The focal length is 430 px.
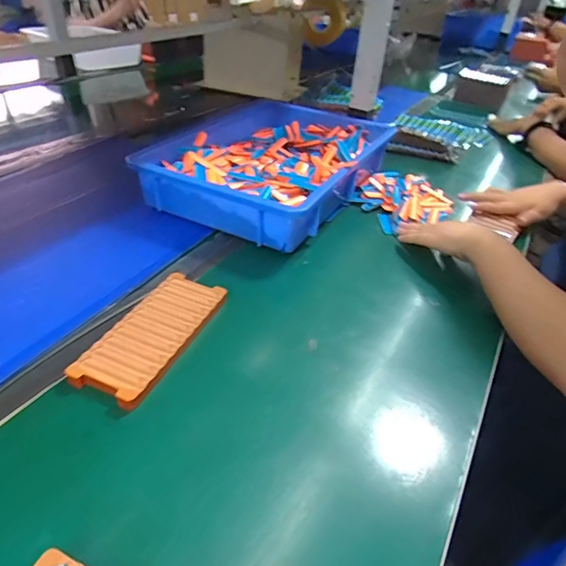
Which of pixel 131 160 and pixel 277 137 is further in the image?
pixel 277 137

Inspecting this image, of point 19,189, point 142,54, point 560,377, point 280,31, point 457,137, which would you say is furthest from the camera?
point 142,54

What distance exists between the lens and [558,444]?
0.614 metres

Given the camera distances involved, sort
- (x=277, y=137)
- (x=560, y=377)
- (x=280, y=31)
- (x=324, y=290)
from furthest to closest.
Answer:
(x=280, y=31) > (x=277, y=137) > (x=324, y=290) > (x=560, y=377)

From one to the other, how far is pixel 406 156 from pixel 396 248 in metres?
0.442

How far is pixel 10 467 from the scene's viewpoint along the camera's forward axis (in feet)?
1.104

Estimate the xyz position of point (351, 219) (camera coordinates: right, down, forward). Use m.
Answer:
(0.113, -0.105, 0.717)

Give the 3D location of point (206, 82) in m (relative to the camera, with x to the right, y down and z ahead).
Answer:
(-0.244, -0.643, 1.401)

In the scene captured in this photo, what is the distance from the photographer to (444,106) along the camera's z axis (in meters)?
1.388

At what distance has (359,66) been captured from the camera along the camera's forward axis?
2.784ft

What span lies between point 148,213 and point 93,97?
4.850ft

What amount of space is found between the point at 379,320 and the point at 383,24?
574 millimetres

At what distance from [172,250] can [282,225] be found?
0.518 feet

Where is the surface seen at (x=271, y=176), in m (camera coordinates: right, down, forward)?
(-0.019, -0.170, 0.693)

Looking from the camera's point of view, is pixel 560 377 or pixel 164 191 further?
pixel 164 191

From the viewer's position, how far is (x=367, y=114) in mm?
879

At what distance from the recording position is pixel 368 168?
848mm

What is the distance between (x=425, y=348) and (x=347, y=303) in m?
0.104

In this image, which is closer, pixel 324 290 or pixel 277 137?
pixel 324 290

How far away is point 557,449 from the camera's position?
0.620m

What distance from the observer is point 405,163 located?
1.013 m

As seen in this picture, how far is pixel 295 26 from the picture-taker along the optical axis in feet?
3.920

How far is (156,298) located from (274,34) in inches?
38.55
